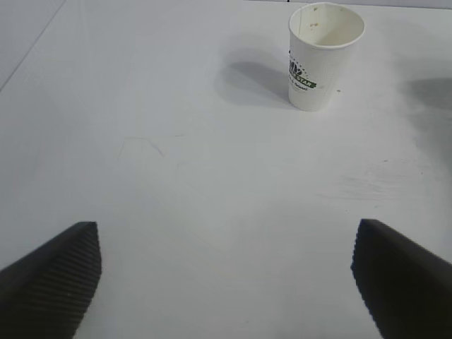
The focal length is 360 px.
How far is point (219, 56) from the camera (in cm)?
55.5
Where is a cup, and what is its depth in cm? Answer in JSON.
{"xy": [321, 56], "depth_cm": 38.8}
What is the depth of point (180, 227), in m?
0.384
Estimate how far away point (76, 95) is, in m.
0.506
